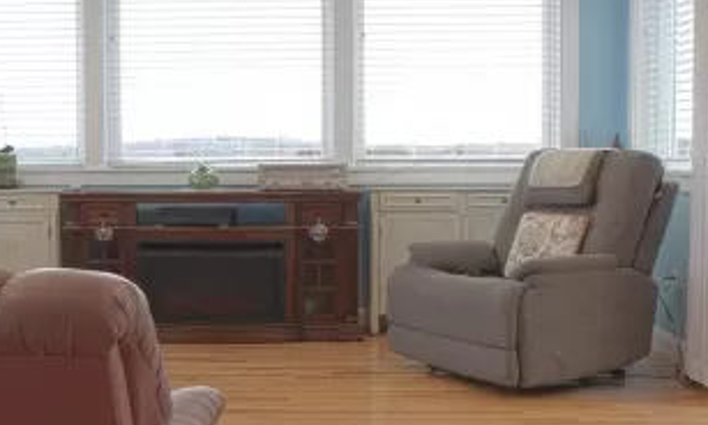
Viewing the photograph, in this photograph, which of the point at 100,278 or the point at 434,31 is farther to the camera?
the point at 434,31

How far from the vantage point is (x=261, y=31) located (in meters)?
6.64

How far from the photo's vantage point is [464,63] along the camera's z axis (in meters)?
6.72

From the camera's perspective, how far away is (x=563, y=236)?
531 centimetres

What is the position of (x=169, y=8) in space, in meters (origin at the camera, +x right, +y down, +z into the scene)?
(-1.19, -1.31, 6.61)

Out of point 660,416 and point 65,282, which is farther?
point 660,416

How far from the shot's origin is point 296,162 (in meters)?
6.44

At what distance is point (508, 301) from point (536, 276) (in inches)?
7.1

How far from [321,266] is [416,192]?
2.35ft

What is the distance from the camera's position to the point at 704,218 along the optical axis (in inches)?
200

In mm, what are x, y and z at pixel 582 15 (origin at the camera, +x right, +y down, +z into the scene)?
(1392, -1218, 6656)

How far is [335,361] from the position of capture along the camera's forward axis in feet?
18.4

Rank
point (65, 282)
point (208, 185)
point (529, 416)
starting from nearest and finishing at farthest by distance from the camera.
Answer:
point (65, 282) → point (529, 416) → point (208, 185)

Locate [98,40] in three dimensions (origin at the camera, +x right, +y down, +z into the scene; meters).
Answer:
(-1.64, -1.10, 6.53)

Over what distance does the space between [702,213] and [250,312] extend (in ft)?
8.69

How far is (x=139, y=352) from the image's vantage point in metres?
1.80

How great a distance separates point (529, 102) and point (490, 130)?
0.30 metres

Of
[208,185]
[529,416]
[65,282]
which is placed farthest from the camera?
[208,185]

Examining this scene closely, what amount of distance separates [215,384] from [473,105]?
2.69 metres

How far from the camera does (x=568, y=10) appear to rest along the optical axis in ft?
21.8

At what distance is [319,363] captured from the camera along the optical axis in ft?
18.2

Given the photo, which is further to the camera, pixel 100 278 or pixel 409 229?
pixel 409 229

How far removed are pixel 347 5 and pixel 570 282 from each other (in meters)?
2.54
